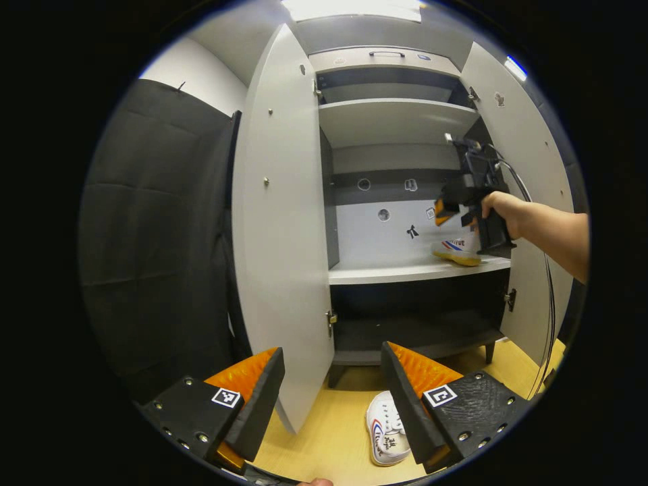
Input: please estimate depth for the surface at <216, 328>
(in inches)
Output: 40.2
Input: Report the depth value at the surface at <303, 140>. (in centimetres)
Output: 31.9
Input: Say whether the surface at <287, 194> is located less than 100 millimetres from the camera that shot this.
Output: Nope.
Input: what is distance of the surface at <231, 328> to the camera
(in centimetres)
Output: 112.6
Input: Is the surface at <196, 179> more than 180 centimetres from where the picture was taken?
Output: Nope.
